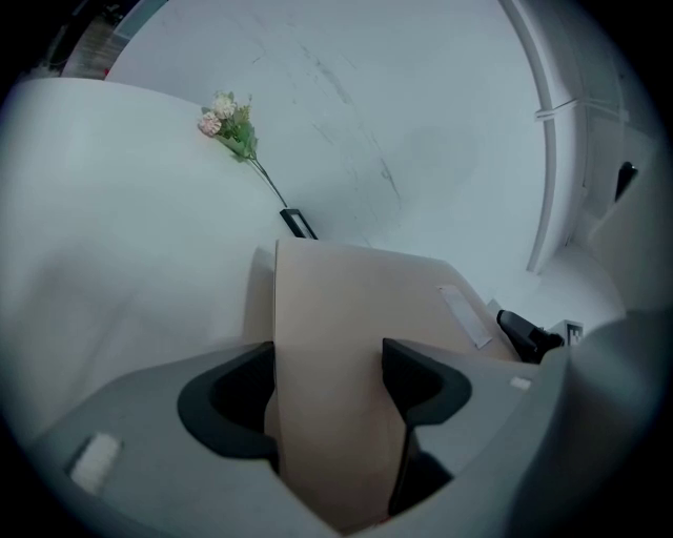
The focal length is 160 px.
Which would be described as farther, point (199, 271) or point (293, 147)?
point (293, 147)

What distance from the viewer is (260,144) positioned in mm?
318

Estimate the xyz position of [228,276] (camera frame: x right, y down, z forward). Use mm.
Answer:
(-101, 9, 136)

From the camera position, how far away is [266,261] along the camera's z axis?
207 millimetres

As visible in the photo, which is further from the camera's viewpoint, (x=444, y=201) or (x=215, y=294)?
(x=444, y=201)

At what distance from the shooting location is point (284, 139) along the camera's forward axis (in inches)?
12.66

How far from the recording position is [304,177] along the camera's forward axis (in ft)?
1.261

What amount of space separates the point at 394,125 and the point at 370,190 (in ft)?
0.651

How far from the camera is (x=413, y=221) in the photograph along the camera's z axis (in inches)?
19.88

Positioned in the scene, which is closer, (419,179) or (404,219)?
(419,179)

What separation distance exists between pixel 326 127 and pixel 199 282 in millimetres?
429

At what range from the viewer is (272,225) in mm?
278

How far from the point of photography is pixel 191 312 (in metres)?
0.088

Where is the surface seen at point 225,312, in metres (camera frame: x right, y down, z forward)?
(-0.090, 0.038, 0.115)

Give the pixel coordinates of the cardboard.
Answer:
(347,304)

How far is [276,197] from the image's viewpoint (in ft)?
1.192

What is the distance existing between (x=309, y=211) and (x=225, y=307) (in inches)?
14.88

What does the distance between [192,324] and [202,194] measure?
148mm
